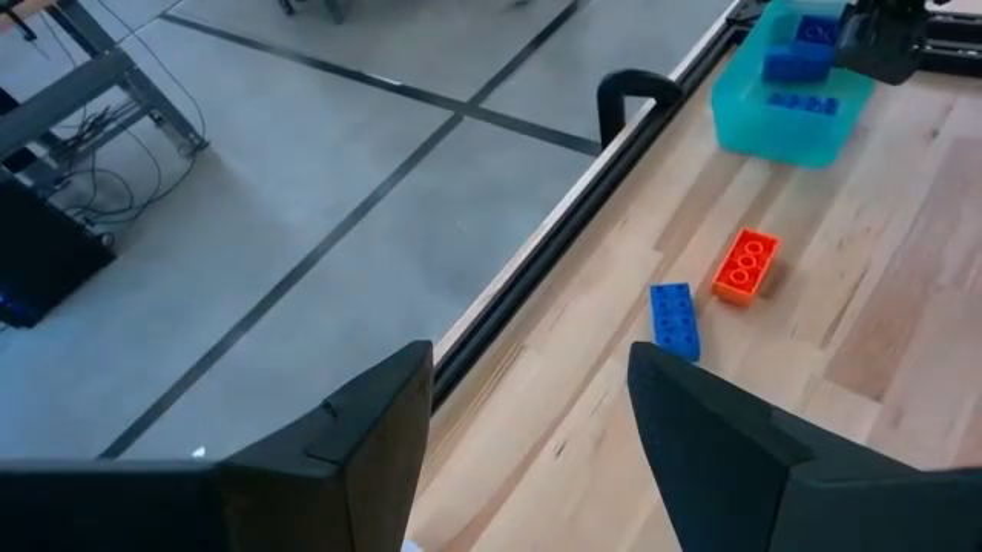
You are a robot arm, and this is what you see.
- jaw tip to the blue block located at (x=672, y=308) distance (centimeters): 31.9
- jaw tip to the red-orange block located at (x=752, y=253) distance (centimeters): 36.1
